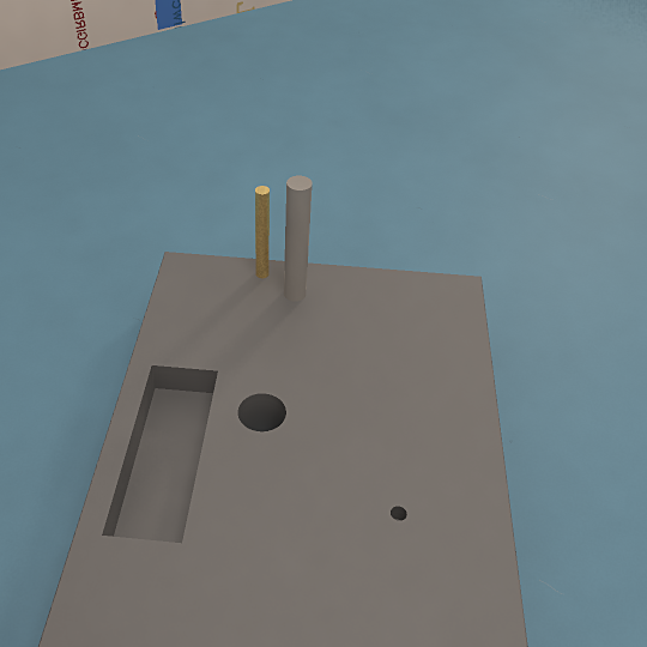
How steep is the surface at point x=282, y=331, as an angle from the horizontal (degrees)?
0
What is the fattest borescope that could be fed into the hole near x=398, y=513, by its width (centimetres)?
0.5
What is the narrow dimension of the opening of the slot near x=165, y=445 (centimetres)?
2.5
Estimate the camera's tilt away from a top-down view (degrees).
45
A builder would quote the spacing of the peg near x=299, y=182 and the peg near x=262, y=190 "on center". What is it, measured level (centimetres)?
1.8
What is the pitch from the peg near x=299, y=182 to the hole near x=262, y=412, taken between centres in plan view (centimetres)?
6.3
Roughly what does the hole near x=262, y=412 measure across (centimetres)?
1.7
